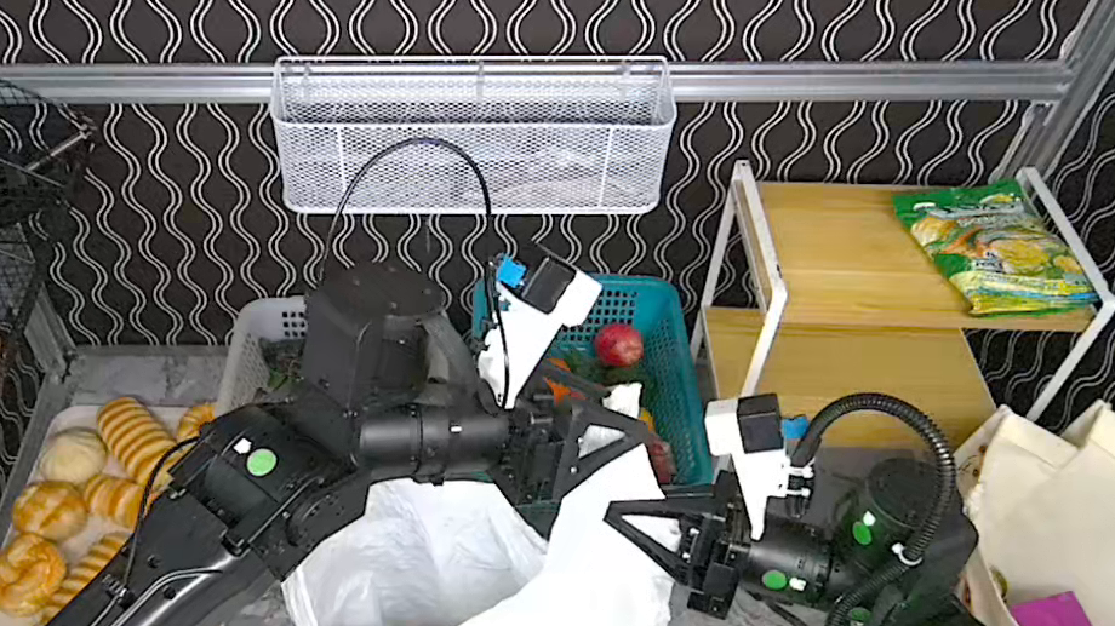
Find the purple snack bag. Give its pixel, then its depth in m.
(1061, 622), 0.811 m
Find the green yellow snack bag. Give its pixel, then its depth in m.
(1002, 258), 0.801 m
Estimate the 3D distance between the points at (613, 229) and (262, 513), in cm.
80.5
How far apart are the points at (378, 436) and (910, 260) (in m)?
0.606
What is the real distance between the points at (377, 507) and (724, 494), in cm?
28.6
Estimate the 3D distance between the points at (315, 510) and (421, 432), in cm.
9.3
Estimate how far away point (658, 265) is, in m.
1.172
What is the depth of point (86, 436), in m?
1.097
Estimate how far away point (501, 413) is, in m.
0.540
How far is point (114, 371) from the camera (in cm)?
121.5
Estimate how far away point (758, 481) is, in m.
0.600
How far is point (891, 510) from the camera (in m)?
0.544
